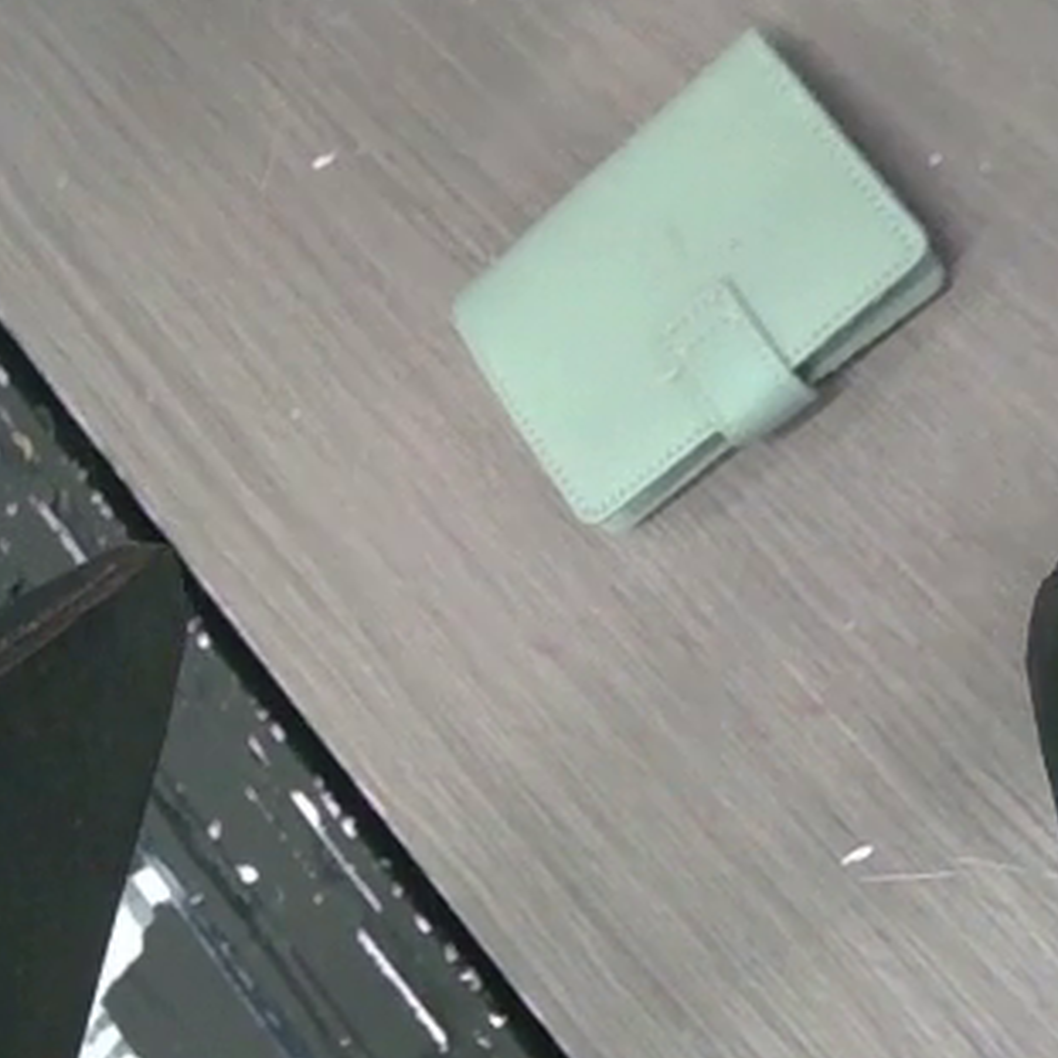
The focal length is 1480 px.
How about the wallet @ <726, 267>, does it exceed 22cm across?
No.
What's the distance to the wallet @ <726, 267> from the camera position, in centimeters?
34.0cm.
